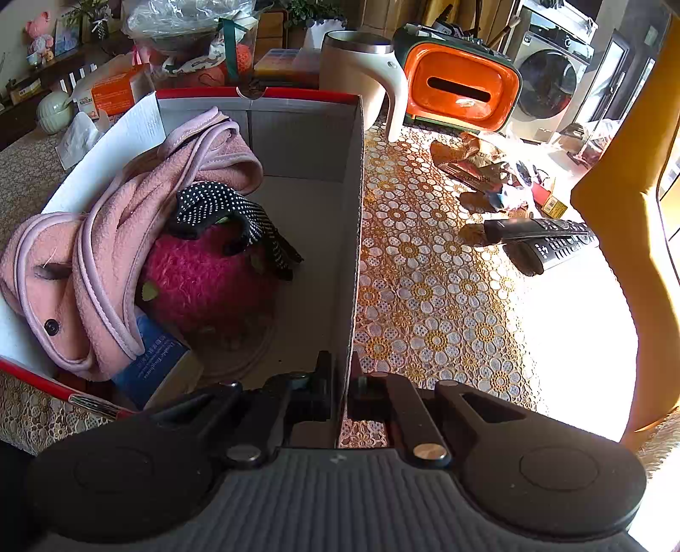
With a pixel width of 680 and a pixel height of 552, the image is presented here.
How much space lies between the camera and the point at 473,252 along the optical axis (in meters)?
0.29

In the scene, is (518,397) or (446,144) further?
(446,144)

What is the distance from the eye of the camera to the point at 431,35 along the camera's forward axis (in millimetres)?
306

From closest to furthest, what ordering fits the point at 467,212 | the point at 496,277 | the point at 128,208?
the point at 128,208 < the point at 496,277 < the point at 467,212

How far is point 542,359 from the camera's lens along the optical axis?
0.24 meters

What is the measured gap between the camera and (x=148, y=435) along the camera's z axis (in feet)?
0.18

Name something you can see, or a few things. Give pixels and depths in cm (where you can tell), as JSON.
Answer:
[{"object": "magenta plush", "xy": [204, 280], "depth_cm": 16.5}, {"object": "pink cloth", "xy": [106, 238], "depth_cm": 13.5}, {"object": "red box", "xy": [355, 238]}, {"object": "dotted black fabric", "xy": [225, 212], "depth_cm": 17.3}]

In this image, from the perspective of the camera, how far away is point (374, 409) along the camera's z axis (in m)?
0.09

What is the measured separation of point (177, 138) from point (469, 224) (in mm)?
282

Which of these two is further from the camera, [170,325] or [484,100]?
[484,100]

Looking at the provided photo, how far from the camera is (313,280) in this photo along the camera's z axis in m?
0.25

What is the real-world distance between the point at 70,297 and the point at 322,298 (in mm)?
178

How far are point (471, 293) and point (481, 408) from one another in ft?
0.70

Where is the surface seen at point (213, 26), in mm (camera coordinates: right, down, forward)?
(-171, -354, 304)

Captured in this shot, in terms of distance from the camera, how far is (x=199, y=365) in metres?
0.18

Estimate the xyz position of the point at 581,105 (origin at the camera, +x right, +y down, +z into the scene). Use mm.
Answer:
(1646, -1207, 1406)

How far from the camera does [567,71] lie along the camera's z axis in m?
1.10

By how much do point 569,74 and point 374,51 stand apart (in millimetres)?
1770
